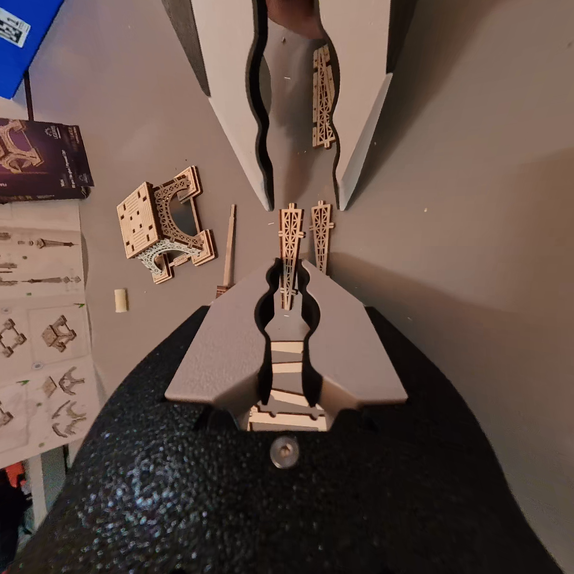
camera range to the instruction sheet at (40, 310) (centimeters) ... 28
the dark box at (37, 161) camera depth (centimeters) ... 27
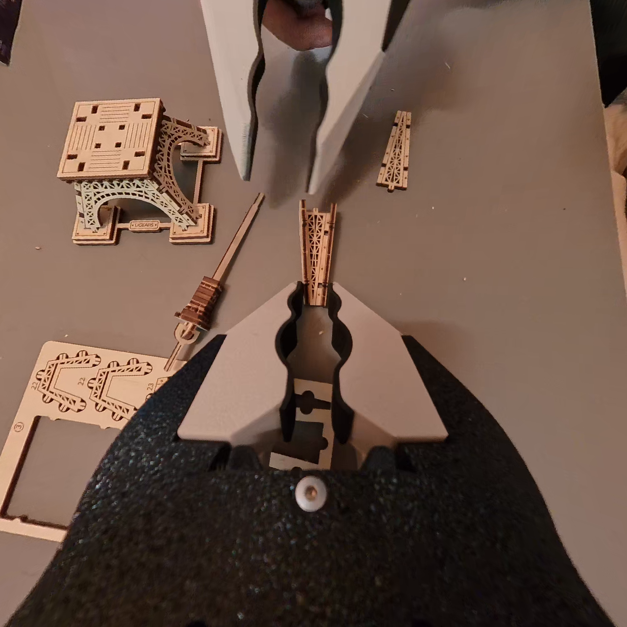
camera range to the punched parts sheet at (68, 390) (centimeters) ... 14
the thin rod at (236, 244) camera depth (centimeters) ... 16
